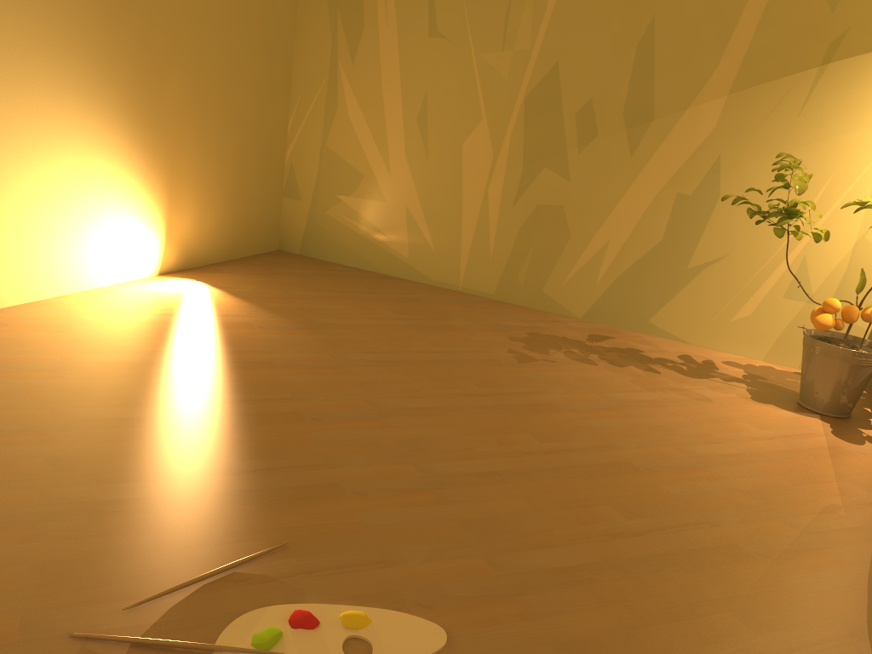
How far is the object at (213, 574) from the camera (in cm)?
131.5
